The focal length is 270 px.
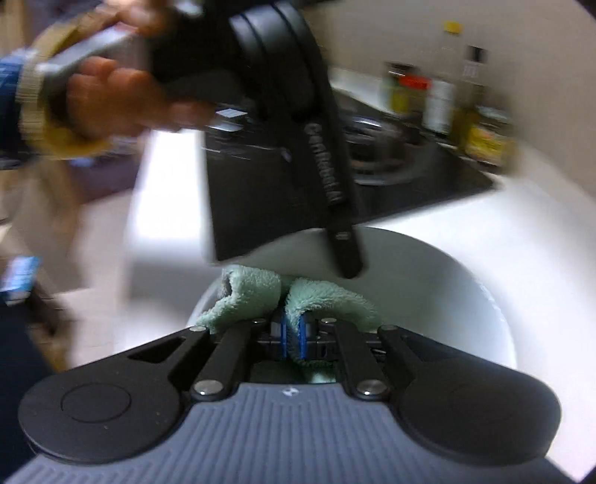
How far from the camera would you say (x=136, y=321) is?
241 millimetres

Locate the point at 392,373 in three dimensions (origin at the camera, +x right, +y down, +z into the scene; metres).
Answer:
(0.029, 0.038, 0.070)

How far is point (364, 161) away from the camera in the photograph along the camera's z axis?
0.397 metres

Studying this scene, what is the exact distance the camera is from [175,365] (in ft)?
0.201

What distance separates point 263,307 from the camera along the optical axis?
0.112 metres

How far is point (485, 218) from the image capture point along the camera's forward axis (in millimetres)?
314

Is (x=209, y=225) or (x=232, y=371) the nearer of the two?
(x=232, y=371)

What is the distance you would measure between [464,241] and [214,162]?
407 millimetres

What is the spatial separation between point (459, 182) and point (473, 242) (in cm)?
13.9

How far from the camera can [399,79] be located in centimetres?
48.5

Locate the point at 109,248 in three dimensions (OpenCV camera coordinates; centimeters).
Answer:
(-118.8, 3.8, 152.4)

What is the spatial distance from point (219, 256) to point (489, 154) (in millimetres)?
493

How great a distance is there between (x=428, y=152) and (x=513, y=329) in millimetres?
351

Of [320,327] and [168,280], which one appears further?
[168,280]

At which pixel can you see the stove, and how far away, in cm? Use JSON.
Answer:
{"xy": [402, 168], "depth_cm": 40.4}

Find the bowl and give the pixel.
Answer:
(466, 298)

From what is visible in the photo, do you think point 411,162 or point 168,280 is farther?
point 411,162

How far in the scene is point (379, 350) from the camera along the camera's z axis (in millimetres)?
80

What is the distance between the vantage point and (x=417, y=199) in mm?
352
